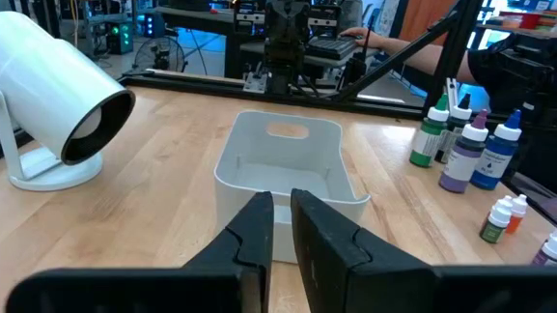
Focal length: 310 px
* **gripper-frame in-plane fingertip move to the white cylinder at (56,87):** Left: 208 millimeters, up: 2 millimeters
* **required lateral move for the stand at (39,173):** Left
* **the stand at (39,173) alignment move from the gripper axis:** Left: 264 millimeters, down: 105 millimeters
